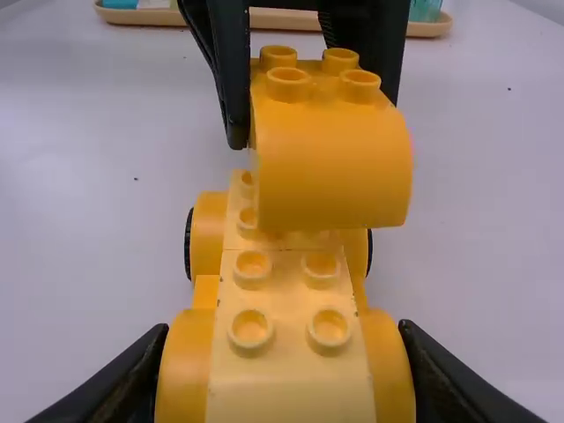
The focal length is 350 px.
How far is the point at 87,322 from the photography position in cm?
11.4

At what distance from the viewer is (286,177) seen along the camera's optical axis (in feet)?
0.227

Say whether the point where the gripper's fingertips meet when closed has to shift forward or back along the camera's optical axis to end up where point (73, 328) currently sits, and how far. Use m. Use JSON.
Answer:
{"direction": "forward", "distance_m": 0.017}

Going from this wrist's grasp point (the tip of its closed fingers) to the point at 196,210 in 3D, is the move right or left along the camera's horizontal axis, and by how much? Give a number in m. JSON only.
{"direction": "left", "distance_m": 0.028}

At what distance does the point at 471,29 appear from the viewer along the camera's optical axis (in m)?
0.395

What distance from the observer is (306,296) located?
0.079 m

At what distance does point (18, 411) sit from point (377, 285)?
0.117 meters

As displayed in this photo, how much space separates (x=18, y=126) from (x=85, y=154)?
5.7 cm

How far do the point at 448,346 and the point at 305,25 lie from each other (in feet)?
1.099

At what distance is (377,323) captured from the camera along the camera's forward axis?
0.271 ft

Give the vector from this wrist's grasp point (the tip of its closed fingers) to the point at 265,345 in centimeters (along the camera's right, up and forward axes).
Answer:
(-0.4, 0.9, -2.7)

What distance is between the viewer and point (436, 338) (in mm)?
115

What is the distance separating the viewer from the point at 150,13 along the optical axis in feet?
1.088

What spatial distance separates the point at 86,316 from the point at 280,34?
324 millimetres

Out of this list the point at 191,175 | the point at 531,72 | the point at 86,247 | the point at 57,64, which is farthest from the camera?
the point at 531,72

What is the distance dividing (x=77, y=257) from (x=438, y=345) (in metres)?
0.128

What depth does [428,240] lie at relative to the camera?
0.486 feet

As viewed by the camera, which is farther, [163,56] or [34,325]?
[163,56]

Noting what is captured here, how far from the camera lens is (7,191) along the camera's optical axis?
0.159 metres

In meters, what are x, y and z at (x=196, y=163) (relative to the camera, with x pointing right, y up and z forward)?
(-0.046, 0.027, 0.181)

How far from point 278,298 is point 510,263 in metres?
0.114

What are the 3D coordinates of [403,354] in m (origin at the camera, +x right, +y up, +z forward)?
(0.026, -0.030, 0.074)

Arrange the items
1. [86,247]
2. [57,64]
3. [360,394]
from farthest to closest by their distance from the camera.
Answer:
[57,64]
[86,247]
[360,394]

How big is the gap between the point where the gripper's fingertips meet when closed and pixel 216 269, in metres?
0.029

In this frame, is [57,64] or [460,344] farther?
[57,64]

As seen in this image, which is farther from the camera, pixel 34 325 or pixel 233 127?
pixel 34 325

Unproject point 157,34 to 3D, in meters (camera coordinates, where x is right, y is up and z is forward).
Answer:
(-0.122, 0.175, 0.331)
